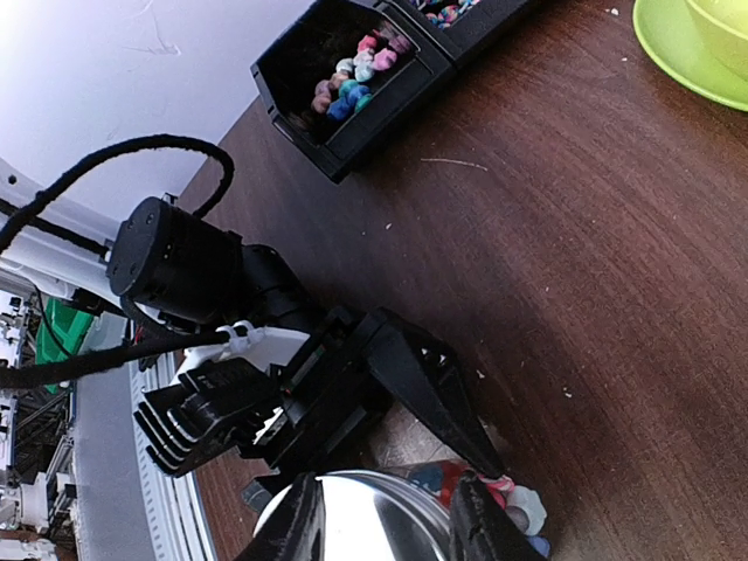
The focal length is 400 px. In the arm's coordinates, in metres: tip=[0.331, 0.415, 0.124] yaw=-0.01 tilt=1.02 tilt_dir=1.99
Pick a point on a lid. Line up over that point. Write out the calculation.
Lid: pixel (380, 517)
Spot straight below the gripper: (410, 487)
Offset right in the picture: about -0.007 m
Offset up in the picture: about -0.009 m
Picture right, in the arm's axes = (cos(yaw), sin(yaw)) = (cos(-0.01), sin(-0.01)) = (1.000, -0.010)
Picture up, in the arm's axes = (-sin(yaw), cos(yaw)) = (0.010, 1.000)
Move = offset right * picture right + offset up * picture up = -0.007 * (1.000, -0.010) + (-0.009) * (0.010, 1.000) = (-0.007, -0.009) m
New position = tip + move = (0.331, 0.415) + (-0.007, -0.009) = (0.324, 0.406) m
Distance to move = sqrt((-0.007)^2 + (-0.009)^2) = 0.011 m
Lined up already (within 0.02 m)? 0.011 < 0.02, so yes
